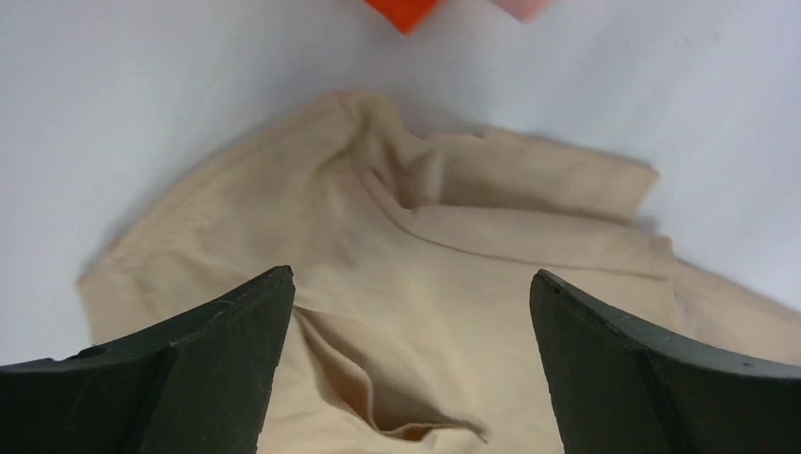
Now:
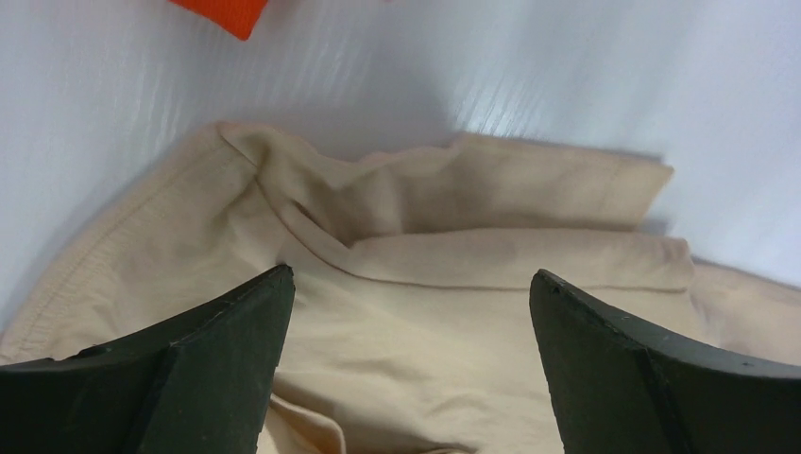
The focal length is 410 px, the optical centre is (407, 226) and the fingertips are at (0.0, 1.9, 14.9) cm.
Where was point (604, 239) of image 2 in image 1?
[600, 228]
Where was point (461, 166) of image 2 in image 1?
[494, 154]
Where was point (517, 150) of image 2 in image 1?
[537, 147]
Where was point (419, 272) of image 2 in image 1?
[455, 240]
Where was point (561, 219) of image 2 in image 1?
[566, 206]
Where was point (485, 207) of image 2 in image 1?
[507, 189]
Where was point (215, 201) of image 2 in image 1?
[321, 155]
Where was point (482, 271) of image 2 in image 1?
[503, 244]
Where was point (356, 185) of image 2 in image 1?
[420, 159]
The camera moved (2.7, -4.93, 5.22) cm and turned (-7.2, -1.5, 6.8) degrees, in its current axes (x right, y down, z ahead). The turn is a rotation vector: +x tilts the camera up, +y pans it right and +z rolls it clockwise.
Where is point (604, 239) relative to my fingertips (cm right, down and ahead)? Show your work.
In image 1: (600, 228)
Lens distortion: small
Without the rotation = (600, 228) rotated by (7.2, 1.5, -6.8) degrees = (611, 152)
Parallax in y = 152 - 239 = -87 px
Pixels from centre = 152 - 226 = -74 px
Depth = (focal length · move down - pixels from centre · move ahead) / parallax = (410 · (-4.93) - (-74) · 5.22) / (-87) = (-2021.3 - (-386.28)) / (-87) = -1635.02 / (-87) = 18.8 cm
Right of the camera = (x - centre x) · depth / focal length = (604 - 407) · 18.8 / 410 = 9.0 cm
Down from the camera = (y - centre y) · depth / focal length = (239 - 226) · 18.8 / 410 = 0.6 cm
From the fingertips = (right, down, depth) - fingertips = (9.0, 0.6, 18.8) - (0.0, 1.9, 14.9) = (9.0, -1.3, 3.9) cm
If I closed now, would that point be between the fingertips? no
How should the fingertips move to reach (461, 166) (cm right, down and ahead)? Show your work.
In image 1: (494, 154)
Lens distortion: small
Without the rotation = (494, 154) rotated by (7.2, 1.5, -6.8) degrees = (496, 88)
Parallax in y = 88 - 166 = -78 px
Pixels from centre = 88 - 226 = -138 px
Depth = (focal length · move down - pixels from centre · move ahead) / parallax = (410 · (-4.93) - (-138) · 5.22) / (-78) = (-2021.3 - (-720.36)) / (-78) = -1300.94 / (-78) = 16.7 cm
Right of the camera = (x - centre x) · depth / focal length = (461 - 407) · 16.7 / 410 = 2.2 cm
Down from the camera = (y - centre y) · depth / focal length = (166 - 226) · 16.7 / 410 = -2.4 cm
From the fingertips = (right, down, depth) - fingertips = (2.2, -2.4, 16.7) - (0.0, 1.9, 14.9) = (2.2, -4.3, 1.8) cm
If I closed now, would that point be between the fingertips? no
